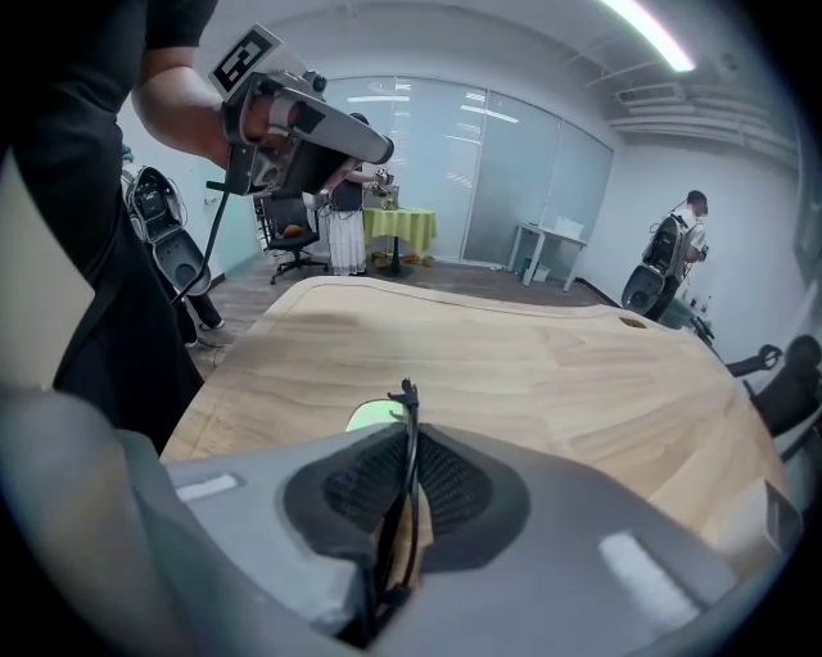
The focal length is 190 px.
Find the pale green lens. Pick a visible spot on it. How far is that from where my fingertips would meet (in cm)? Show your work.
Where the fingertips would meet: at (400, 418), depth ≈ 10.7 cm
Pale green lens: at (371, 415), depth ≈ 13.7 cm
Ahead = object depth − fingertip depth = 13.7 − 10.7 = 3.0 cm
Right of the fingertips ≈ -2.3 cm
Down from the fingertips ≈ 1.3 cm
Total distance = √(ahead² + right² + down²) = √(3.0² + (-2.3)² + 1.3²) = 4.0 cm
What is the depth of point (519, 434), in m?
0.124
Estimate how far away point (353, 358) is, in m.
0.175
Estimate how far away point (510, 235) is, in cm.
262.1
